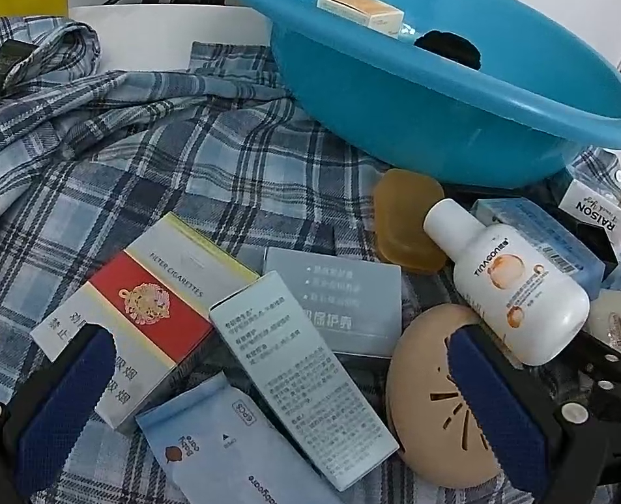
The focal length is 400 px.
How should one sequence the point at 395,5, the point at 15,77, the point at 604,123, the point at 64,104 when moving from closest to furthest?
1. the point at 604,123
2. the point at 64,104
3. the point at 15,77
4. the point at 395,5

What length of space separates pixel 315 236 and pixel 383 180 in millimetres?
51

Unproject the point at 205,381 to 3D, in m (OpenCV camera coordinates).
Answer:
(-0.039, 0.050, 0.143)

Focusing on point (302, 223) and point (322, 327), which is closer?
point (322, 327)

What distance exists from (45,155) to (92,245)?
59 millimetres

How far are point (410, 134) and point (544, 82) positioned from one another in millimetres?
238

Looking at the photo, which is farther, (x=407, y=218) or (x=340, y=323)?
(x=407, y=218)

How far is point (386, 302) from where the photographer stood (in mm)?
174

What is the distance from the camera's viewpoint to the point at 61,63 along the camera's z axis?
10.12 inches

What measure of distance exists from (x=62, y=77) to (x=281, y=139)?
19.1cm

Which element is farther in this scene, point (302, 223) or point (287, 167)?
point (287, 167)

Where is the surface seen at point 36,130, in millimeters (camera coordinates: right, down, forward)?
(-150, -63, 175)

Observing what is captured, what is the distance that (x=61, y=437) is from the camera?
7.1 cm

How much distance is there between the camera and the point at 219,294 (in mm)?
161

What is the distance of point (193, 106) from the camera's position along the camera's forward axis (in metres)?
0.24

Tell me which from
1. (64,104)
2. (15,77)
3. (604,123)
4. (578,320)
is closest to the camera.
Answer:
(578,320)

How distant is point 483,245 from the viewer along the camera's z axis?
0.16 m

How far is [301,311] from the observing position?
0.13 metres

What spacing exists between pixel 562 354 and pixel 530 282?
0.07 meters

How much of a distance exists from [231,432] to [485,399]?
86 millimetres

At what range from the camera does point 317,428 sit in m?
0.12

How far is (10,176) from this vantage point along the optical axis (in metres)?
0.16

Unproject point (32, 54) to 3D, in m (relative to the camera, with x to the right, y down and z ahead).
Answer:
(-0.201, -0.139, 0.212)
